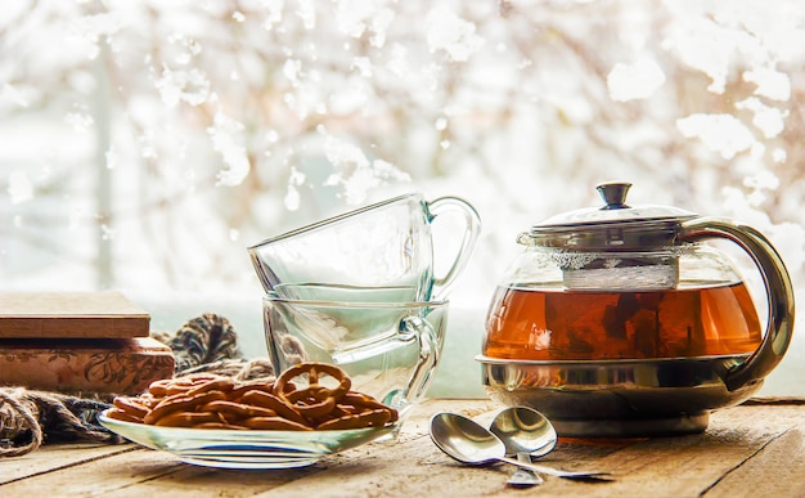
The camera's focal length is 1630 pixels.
(1) Longest visible extent of the glass teapot at (639, 291) (inches)? No need to be exact.
Solution: About 6 inches.
(2) how long the clear glass cup at (367, 252) is (inches)? No need to be exact.
Solution: About 5 inches.
